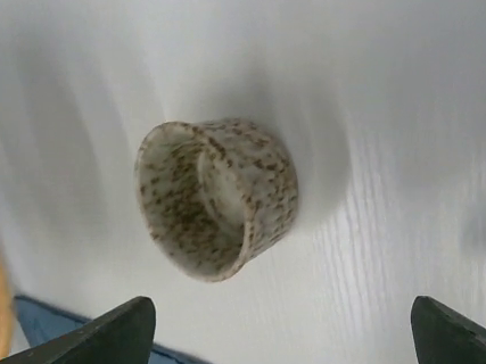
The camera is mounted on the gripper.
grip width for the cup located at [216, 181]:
7.7 centimeters
